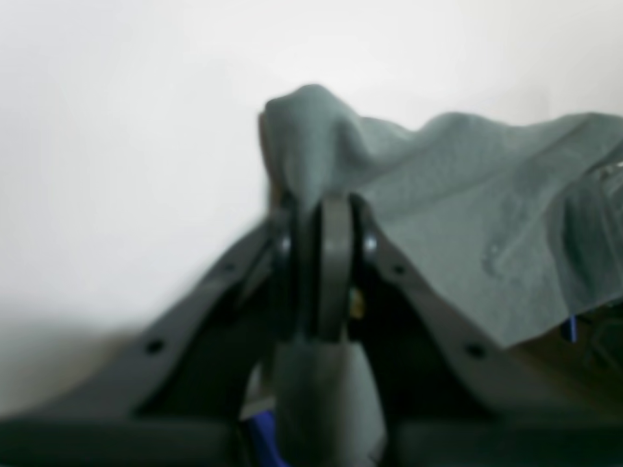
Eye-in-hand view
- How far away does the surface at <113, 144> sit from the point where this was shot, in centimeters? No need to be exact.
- Approximately 9 cm
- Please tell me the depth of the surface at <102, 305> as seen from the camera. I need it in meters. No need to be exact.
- Approximately 0.10 m
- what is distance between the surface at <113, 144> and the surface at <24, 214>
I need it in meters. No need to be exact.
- Approximately 0.03 m
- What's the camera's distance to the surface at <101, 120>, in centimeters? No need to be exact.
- Approximately 9 cm
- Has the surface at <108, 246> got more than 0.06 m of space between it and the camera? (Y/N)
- Y
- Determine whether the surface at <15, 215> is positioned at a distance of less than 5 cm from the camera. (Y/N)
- N
